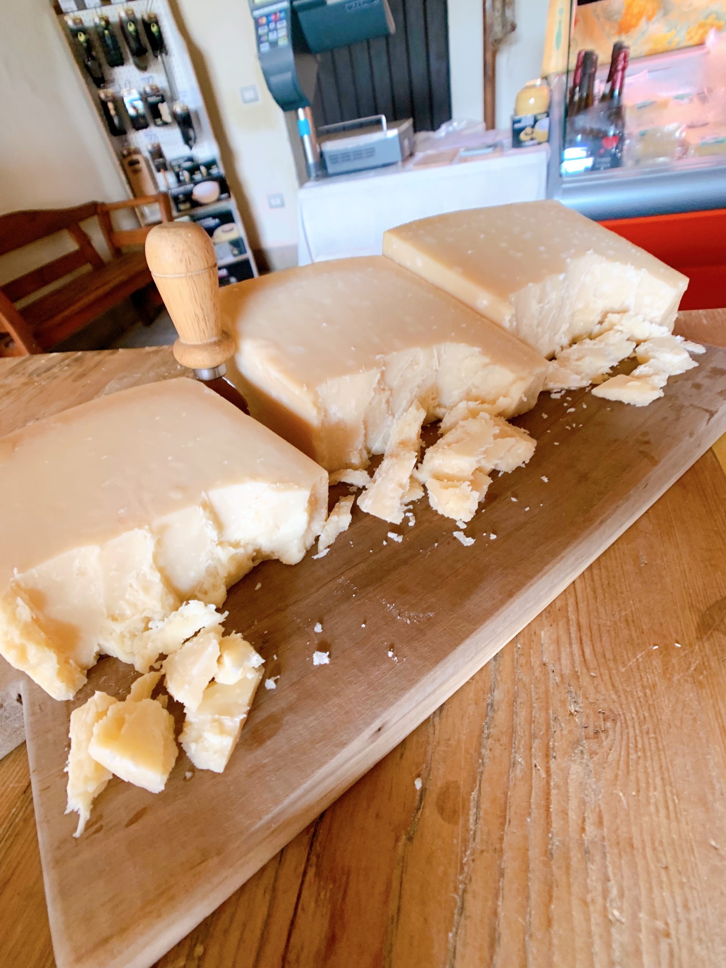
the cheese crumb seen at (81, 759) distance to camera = 283 millimeters
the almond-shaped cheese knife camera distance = 374 millimeters
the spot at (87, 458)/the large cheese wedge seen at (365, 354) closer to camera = the spot at (87, 458)
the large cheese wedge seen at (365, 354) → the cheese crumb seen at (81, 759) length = 278 millimeters
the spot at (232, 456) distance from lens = 354 millimeters
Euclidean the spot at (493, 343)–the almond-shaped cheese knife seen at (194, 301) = 202 millimeters
